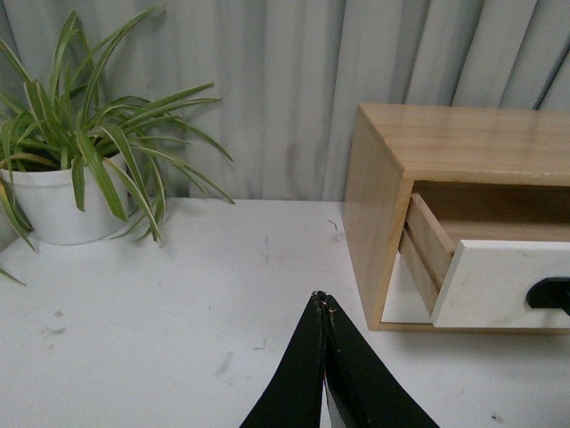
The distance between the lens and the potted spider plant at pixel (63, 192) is 50 cm.
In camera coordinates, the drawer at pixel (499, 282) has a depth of 25 cm.
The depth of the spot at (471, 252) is 24 cm.
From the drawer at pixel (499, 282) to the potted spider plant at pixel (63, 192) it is 53 cm.
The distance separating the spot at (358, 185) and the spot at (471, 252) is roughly 29 cm.
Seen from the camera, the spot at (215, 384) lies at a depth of 37 cm.
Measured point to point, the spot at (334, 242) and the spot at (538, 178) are 32 cm apart.
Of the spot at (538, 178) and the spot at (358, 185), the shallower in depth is the spot at (538, 178).
